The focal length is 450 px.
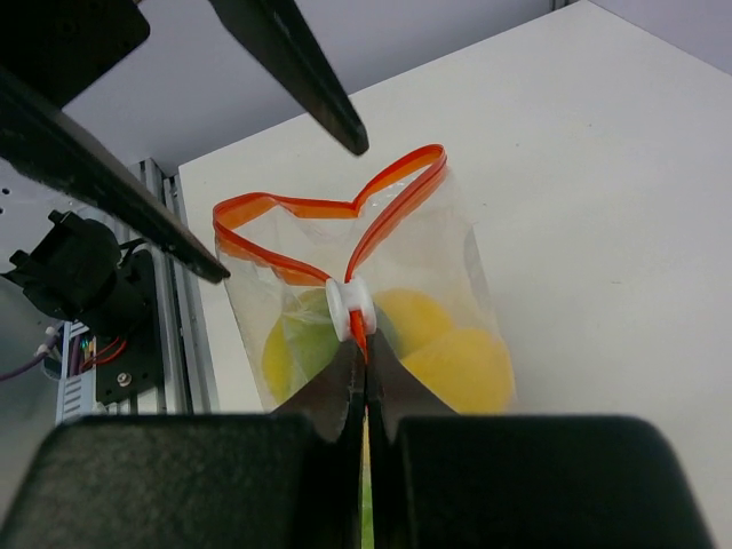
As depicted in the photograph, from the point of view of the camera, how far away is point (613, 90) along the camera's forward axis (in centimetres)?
57.9

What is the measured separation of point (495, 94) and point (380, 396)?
24.87 inches

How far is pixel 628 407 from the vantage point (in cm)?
35.4

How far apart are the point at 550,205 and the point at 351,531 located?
0.478 m

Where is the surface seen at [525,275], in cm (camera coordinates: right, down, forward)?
(15.4, -0.4, 44.5)

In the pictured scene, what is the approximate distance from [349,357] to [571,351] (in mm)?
334

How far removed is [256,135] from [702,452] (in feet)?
2.137

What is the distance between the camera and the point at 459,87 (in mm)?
653

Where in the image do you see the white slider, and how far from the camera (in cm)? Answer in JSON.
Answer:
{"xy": [349, 307], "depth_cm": 9.4}

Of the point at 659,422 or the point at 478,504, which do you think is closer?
the point at 478,504

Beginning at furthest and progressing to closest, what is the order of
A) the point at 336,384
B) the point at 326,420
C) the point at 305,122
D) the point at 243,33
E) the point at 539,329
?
the point at 305,122
the point at 539,329
the point at 243,33
the point at 336,384
the point at 326,420

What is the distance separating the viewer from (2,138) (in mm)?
89

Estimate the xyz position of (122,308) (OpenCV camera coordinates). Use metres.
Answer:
(-0.262, 0.030, 0.470)

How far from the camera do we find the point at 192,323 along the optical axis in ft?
1.643

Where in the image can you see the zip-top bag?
(458, 263)

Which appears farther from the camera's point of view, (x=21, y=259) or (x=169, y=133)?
(x=169, y=133)

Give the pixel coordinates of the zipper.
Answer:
(320, 209)

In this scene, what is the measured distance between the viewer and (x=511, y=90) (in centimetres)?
62.1

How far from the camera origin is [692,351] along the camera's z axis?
1.212 feet

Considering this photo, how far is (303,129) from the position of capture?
66.7 cm
